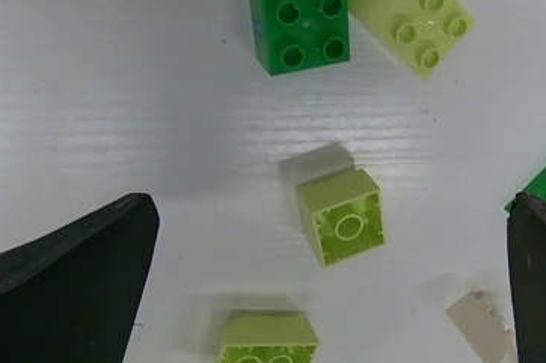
the cream brick at <478, 326> axial distance ahead of gripper: 2.0 inches
the lime brick at <340, 214> fingertip range: 4.1 inches
gripper lateral delta to the cream brick at <478, 326>: Right 3.4 inches
